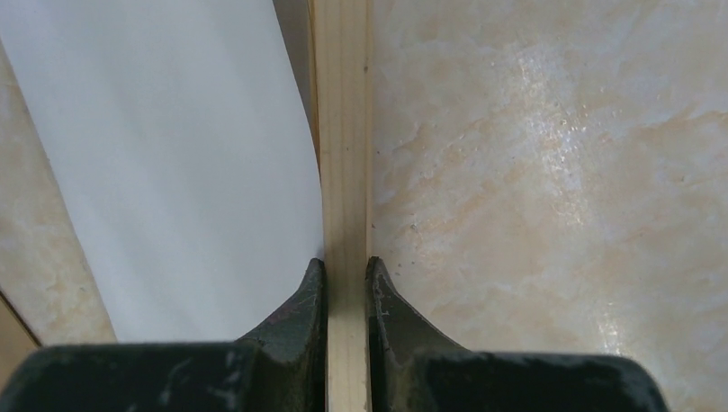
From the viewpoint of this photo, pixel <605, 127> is 0.233 m away.
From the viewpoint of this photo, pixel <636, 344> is 0.278 m away.
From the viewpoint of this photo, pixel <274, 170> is 0.277 m away.
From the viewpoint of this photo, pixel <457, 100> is 0.242 m away.
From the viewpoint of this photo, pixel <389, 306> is 0.096 m away.
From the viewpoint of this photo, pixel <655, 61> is 0.217 m away.
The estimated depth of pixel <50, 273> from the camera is 0.347 m.
